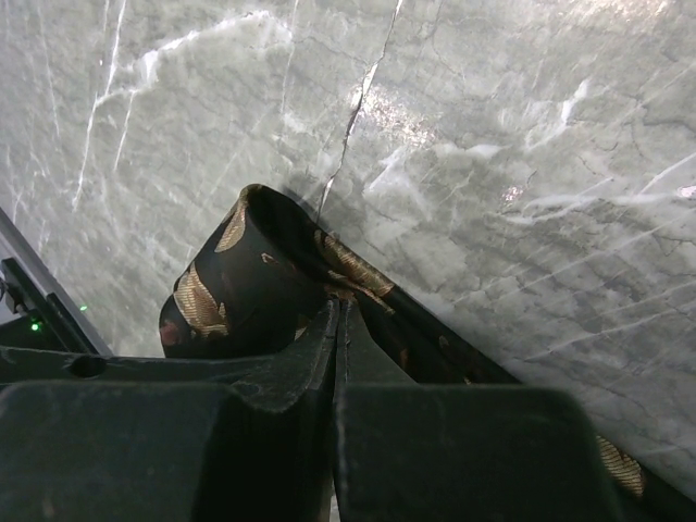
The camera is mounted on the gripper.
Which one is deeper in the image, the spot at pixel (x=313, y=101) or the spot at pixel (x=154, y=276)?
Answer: the spot at pixel (x=154, y=276)
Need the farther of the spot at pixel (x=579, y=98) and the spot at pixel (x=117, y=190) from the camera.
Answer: the spot at pixel (x=117, y=190)
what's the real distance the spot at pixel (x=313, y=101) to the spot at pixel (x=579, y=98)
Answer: 8.2 centimetres
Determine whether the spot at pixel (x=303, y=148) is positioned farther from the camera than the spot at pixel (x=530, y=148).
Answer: yes
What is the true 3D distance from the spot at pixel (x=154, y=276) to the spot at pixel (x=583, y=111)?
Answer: 24.4 centimetres
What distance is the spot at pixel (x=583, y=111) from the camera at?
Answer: 9.7 centimetres
